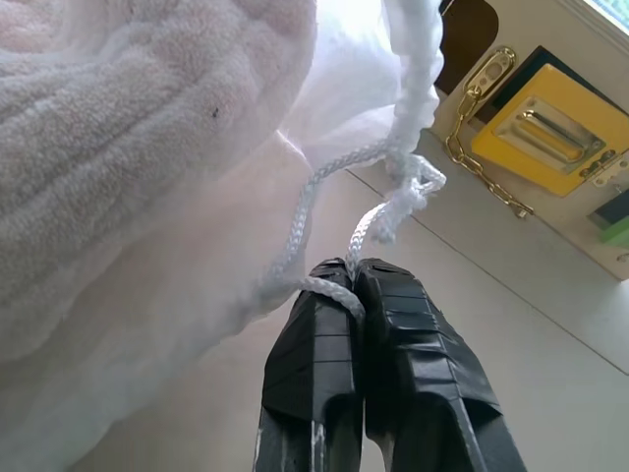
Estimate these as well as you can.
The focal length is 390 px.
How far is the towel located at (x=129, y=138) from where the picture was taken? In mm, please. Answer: Approximately 60 mm.
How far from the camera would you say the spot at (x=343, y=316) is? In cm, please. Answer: It's roughly 6.7 cm from the lens.
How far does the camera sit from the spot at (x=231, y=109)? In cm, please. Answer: Looks like 6.8 cm.
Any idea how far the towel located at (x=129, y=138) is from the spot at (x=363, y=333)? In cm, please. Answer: They're about 5.1 cm apart.
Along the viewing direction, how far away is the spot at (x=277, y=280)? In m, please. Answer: The depth is 0.079 m.
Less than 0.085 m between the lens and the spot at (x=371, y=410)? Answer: Yep
